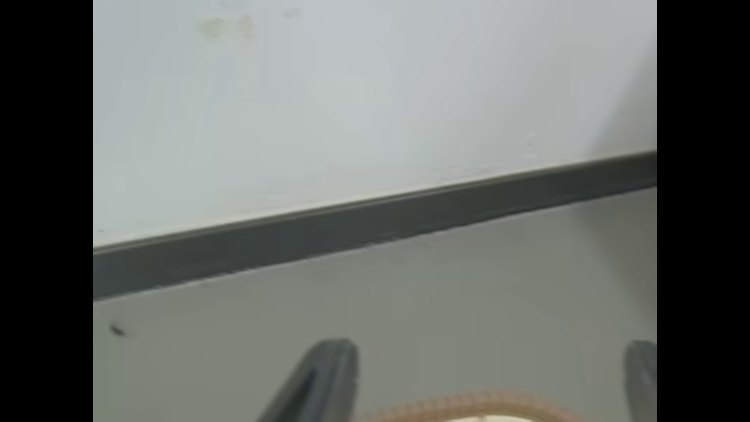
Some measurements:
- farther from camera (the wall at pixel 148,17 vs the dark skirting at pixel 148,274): the dark skirting
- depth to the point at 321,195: 22 inches
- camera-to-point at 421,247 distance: 24 inches
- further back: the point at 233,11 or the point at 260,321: the point at 260,321
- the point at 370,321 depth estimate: 21 inches
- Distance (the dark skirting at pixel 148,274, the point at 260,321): 4 inches
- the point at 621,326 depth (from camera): 21 inches
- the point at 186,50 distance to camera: 18 inches
